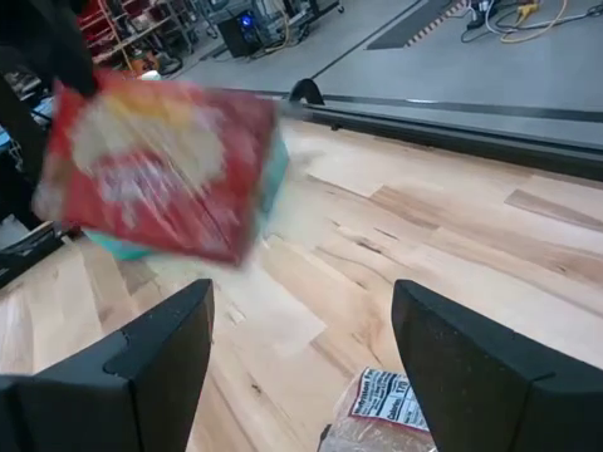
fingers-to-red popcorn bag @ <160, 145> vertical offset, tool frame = Up 2 cm
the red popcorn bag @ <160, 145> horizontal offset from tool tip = Left 7 cm
